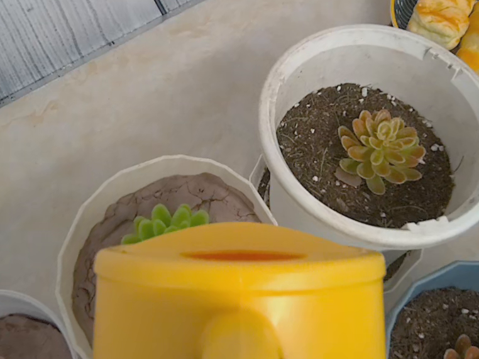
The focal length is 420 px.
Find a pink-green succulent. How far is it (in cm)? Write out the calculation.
Pixel: (382, 146)
Edge pixels: (381, 110), (383, 194)
Span in pixels = √((383 − 381)² + (194 − 110)²) = 84 px
Actual span ≈ 6.0 cm
Distance = focal length × actual span ÷ span in pixels = 420 × 6.0 ÷ 84 = 30.0 cm
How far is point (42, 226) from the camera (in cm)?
39.7
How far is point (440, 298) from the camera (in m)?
0.28
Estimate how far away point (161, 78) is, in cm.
48.6
